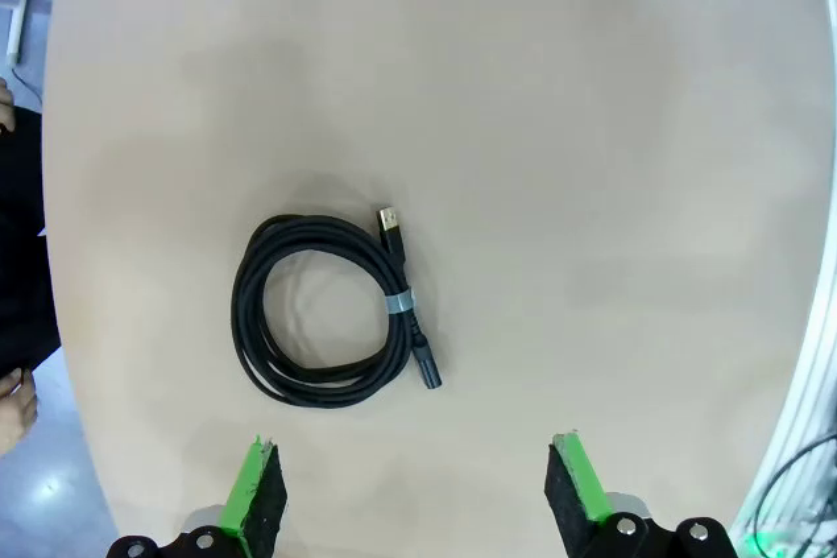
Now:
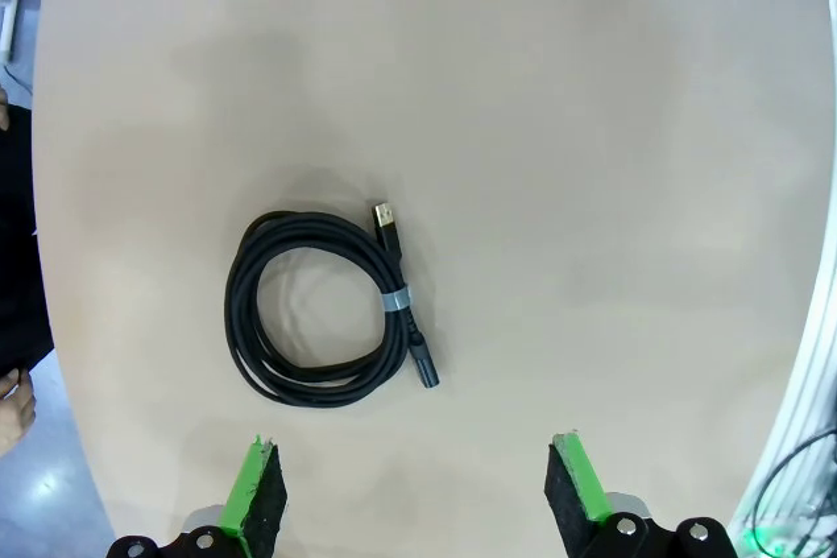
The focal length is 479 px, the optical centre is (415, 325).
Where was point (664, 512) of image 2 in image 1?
[664, 513]
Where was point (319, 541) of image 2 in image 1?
[322, 542]
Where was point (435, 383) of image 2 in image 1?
[438, 384]
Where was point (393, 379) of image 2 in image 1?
[396, 380]
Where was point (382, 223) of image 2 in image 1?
[387, 227]
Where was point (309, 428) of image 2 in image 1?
[312, 428]
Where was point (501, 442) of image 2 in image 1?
[502, 444]
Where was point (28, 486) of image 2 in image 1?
[31, 487]
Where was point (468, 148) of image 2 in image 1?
[471, 154]
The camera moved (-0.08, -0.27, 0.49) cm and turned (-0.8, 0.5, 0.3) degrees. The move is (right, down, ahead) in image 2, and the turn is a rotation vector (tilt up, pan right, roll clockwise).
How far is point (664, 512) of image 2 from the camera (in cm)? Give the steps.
Same point in image 1: (664, 513)
Lens distortion: too large to triangulate
Depth by eye ~ 32.9 cm
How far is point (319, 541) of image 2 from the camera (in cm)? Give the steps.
Same point in image 1: (322, 542)
Lens distortion: too large to triangulate
Depth by eye ~ 37.0 cm
